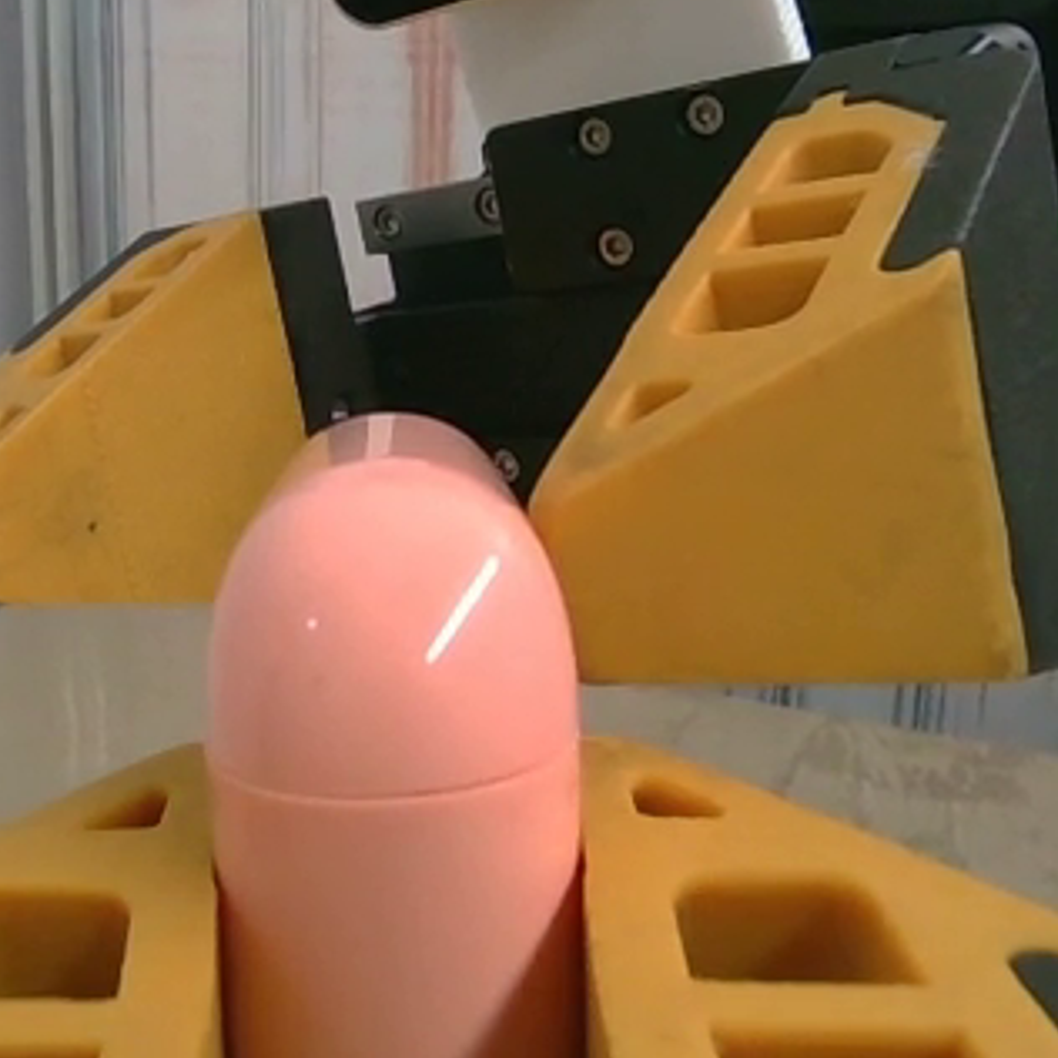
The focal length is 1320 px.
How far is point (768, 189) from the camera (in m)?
0.126
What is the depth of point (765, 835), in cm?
7.4
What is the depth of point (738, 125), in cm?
16.4
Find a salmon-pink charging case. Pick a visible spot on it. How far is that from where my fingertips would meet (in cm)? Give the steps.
Where the fingertips would meet: pixel (417, 820), depth ~ 9.3 cm
Salmon-pink charging case: pixel (390, 651), depth ~ 6.8 cm
Forward = object depth - fingertip depth = 6.8 - 9.3 = -2.5 cm
Right of the fingertips ~ -0.2 cm
Down from the fingertips ~ -1.8 cm
Straight-line distance = sqrt(forward**2 + right**2 + down**2) = sqrt((-2.5)**2 + (-0.2)**2 + (-1.8)**2) = 3.1 cm
